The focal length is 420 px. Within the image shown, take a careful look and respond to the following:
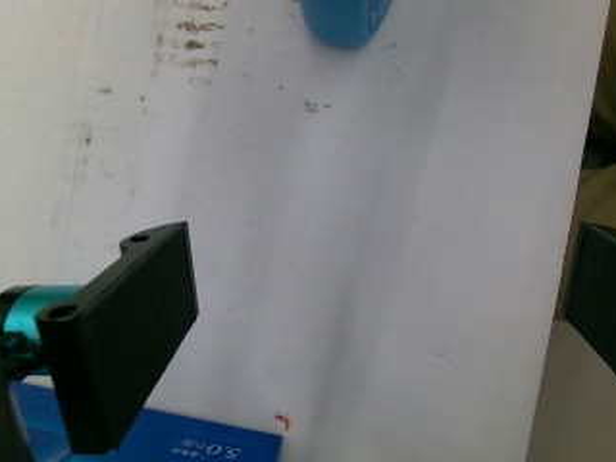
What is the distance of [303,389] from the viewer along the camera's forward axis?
0.25m

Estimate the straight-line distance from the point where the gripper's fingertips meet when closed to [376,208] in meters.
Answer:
0.13

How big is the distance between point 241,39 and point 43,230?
0.17m

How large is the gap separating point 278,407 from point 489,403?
124mm

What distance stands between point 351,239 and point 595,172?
0.30 metres

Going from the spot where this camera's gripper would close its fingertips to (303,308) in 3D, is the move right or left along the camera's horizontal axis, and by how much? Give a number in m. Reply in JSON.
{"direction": "left", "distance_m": 0.022}

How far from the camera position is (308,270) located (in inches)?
9.73

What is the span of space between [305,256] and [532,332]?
0.458 ft

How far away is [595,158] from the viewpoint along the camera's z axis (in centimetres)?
44.5

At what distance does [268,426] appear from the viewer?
0.819 feet

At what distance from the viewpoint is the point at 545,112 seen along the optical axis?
23.2 cm

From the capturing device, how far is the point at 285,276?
0.816 feet

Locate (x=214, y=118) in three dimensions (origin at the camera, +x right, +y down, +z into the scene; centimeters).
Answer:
(-5.5, -6.7, 25.4)

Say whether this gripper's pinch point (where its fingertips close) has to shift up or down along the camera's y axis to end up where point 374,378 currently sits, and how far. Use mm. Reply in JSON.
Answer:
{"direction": "down", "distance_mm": 80}

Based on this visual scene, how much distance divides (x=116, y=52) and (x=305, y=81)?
117 millimetres

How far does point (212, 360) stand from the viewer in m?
0.25

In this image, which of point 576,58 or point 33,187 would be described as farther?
point 33,187

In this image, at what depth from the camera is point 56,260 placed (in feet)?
0.87

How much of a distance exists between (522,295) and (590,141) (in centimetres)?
31.4

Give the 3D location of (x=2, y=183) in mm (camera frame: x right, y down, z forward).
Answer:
(-186, -29, 269)

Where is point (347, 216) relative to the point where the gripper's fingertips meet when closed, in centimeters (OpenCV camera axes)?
(0.4, -1.5, 13.3)

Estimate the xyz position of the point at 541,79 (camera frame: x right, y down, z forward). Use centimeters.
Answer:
(13.7, -8.8, 23.2)

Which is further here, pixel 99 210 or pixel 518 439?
pixel 99 210

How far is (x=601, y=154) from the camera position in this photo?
1.441ft
